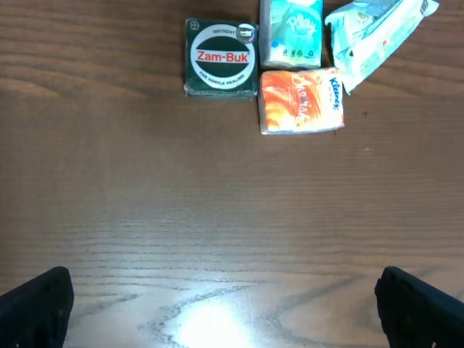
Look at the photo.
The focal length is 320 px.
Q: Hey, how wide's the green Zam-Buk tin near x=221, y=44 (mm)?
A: 62 mm
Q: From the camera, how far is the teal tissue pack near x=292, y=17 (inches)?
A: 10.5 in
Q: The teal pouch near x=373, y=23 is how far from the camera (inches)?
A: 10.5 in
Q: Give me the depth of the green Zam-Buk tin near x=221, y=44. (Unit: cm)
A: 26.9 cm
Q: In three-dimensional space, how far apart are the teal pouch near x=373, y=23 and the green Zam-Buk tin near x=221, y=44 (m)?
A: 0.131 m
